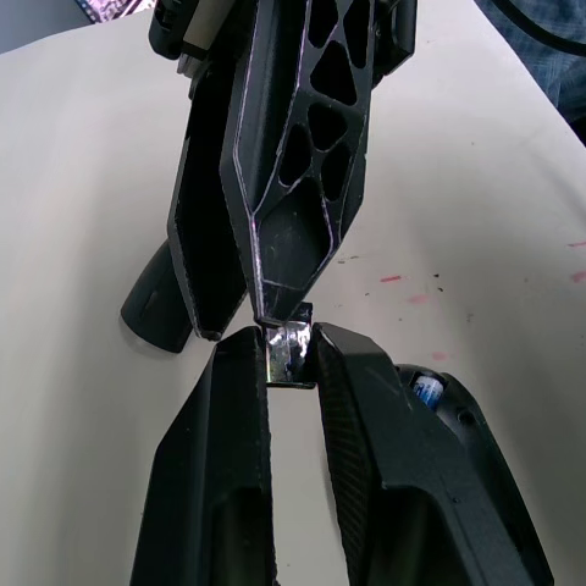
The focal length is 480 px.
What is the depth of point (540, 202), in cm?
27.4
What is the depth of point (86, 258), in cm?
35.3
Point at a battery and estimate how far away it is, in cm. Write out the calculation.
Location: (427, 387)
Edge pixels: (414, 384), (440, 397)
Apparent size = sqrt((440 - 414)^2 + (397 - 384)^2) = 29 px
True size: about 1.2 cm
Depth = focal length * true size / apparent size = 480 * 1.2 / 29 = 19.9 cm
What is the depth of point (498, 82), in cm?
33.9
